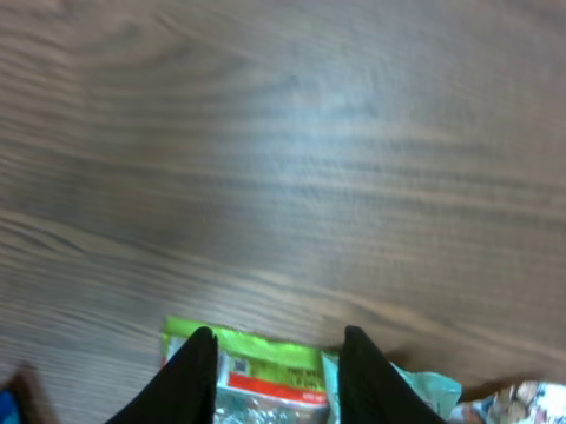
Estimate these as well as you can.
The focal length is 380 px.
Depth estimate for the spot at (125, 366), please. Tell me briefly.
0.245m from the camera.
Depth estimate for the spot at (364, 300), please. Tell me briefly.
0.261m from the camera.
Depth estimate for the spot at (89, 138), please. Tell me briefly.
0.214m from the camera.
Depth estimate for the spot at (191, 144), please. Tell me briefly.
0.223m from the camera.
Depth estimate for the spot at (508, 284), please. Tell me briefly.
0.275m from the camera.
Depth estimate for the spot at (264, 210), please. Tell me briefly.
0.238m from the camera.
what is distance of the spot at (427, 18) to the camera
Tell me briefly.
Somewhere near 0.229m.
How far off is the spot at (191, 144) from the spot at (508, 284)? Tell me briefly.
Around 0.239m, point to point.
